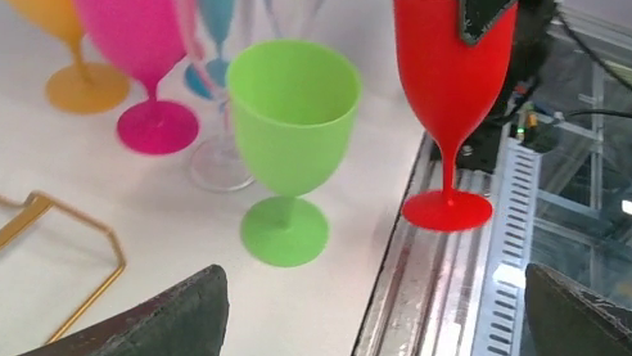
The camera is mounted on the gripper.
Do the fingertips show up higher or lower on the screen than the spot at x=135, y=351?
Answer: higher
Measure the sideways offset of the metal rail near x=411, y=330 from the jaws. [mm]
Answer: 26 to the right
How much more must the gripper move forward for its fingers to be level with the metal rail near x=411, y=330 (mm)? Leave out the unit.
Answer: 107
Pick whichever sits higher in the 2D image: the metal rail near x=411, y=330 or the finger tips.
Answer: the finger tips
